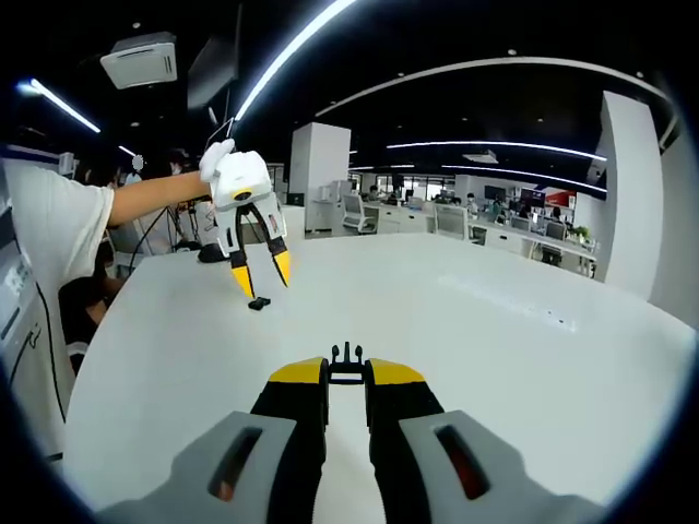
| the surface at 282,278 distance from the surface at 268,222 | 0.08 m. |
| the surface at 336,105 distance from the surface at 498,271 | 4.45 m. |
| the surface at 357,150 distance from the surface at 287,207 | 4.20 m. |
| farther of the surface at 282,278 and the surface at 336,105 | The surface at 336,105. |
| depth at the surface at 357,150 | 5.46 m. |
